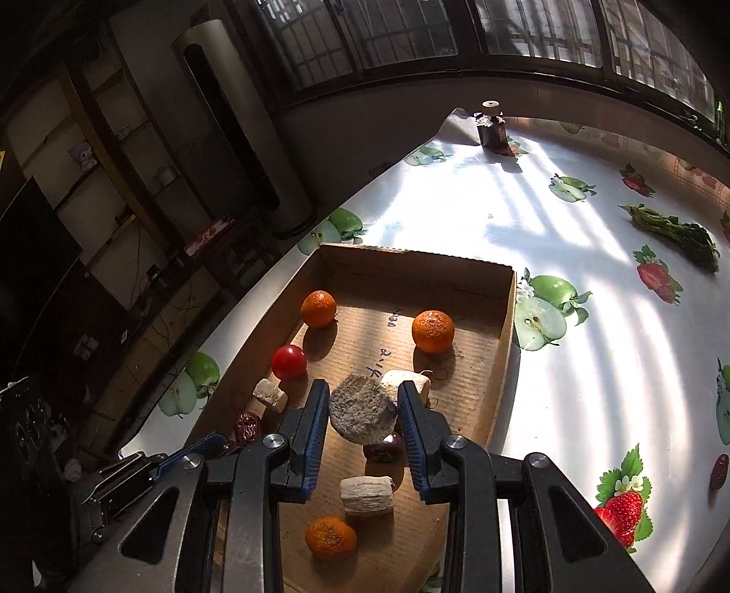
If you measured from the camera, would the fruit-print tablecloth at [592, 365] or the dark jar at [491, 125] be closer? The fruit-print tablecloth
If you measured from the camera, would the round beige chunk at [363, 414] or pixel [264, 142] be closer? The round beige chunk at [363, 414]
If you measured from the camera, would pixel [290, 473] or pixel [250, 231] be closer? Pixel [290, 473]
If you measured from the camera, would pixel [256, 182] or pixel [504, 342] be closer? Pixel [504, 342]
